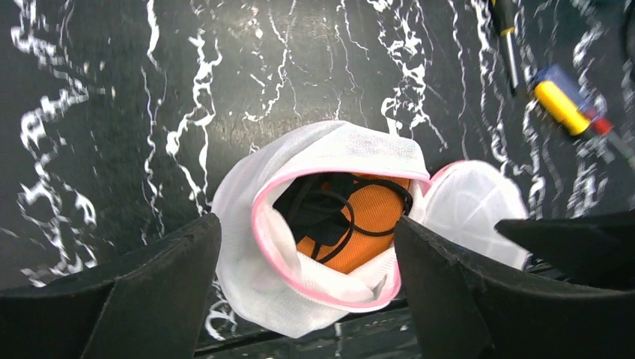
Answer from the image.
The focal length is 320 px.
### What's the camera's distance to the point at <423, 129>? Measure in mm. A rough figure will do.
Around 353 millimeters.

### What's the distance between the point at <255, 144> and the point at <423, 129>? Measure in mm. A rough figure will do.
My estimate is 183 millimeters.

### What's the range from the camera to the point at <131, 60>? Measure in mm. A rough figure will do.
About 277 millimeters from the camera.

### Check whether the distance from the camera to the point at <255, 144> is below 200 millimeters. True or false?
false

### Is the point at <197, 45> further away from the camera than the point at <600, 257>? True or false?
true

